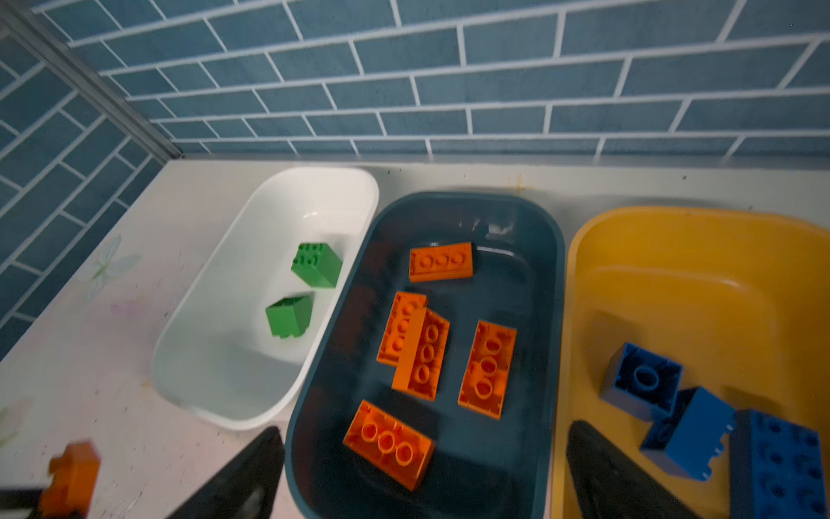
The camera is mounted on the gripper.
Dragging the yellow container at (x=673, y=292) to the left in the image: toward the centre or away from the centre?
Toward the centre.
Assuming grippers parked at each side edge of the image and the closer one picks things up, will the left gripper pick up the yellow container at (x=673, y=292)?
No.
